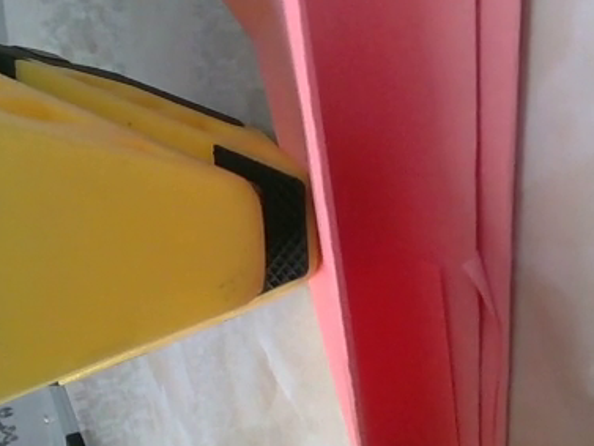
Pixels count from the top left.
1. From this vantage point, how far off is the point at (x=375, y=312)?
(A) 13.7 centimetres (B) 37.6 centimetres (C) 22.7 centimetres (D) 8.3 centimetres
(D) 8.3 centimetres
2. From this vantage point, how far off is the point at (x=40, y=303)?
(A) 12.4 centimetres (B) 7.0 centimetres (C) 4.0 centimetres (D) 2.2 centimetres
(B) 7.0 centimetres
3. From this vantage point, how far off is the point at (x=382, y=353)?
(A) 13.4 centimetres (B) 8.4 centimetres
(B) 8.4 centimetres
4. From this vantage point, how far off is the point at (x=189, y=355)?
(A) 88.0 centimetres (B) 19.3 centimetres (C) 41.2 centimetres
(B) 19.3 centimetres
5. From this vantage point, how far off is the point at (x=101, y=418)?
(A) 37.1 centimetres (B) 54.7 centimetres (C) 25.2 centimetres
(A) 37.1 centimetres
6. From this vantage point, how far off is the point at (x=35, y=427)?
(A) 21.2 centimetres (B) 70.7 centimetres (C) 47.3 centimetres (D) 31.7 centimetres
(B) 70.7 centimetres
